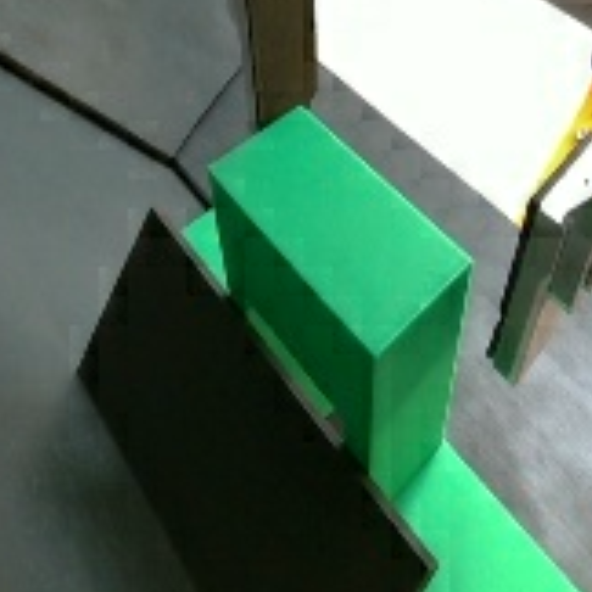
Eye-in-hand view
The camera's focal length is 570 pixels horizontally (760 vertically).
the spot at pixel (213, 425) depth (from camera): 157 millimeters
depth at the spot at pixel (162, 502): 164 millimeters
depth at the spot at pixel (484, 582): 147 millimeters
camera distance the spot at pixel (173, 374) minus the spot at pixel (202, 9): -405 millimeters
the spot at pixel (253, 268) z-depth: 142 millimeters
